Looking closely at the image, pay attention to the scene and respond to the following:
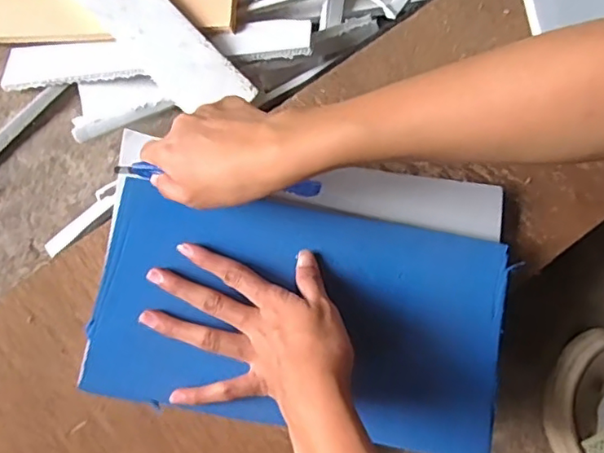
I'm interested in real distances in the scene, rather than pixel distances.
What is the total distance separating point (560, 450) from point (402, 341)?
0.175 meters

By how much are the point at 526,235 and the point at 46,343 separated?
374 mm

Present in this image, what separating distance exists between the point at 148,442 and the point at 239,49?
1.042 feet

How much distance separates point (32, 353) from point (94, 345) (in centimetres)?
6.2

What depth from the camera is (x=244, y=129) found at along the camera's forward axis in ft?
1.125

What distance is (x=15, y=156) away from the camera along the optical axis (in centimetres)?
51.6

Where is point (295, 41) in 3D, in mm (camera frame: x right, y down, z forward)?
(-6, -156, 478)

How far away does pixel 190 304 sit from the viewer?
0.402 m

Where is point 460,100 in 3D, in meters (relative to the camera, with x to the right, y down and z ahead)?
(0.077, -0.062, 0.281)

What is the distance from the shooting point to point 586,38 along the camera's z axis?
0.256 meters

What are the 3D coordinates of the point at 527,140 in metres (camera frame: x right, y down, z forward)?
(0.108, -0.041, 0.277)

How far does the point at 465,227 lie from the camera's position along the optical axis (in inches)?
17.49

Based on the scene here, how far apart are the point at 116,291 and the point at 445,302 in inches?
9.15

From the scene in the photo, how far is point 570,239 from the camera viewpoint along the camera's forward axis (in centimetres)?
45.8

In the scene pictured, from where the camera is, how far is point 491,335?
417 millimetres

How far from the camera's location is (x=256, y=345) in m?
0.392

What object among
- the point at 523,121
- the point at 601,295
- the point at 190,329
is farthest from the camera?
the point at 601,295

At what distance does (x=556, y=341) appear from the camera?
1.678 ft

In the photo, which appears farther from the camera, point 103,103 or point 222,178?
point 103,103

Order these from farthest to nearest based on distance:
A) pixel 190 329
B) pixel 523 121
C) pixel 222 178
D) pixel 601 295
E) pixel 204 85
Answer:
pixel 601 295, pixel 204 85, pixel 190 329, pixel 222 178, pixel 523 121

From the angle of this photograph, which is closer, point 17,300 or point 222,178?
point 222,178

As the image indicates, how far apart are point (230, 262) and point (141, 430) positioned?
0.139 metres

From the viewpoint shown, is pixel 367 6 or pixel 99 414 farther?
pixel 367 6
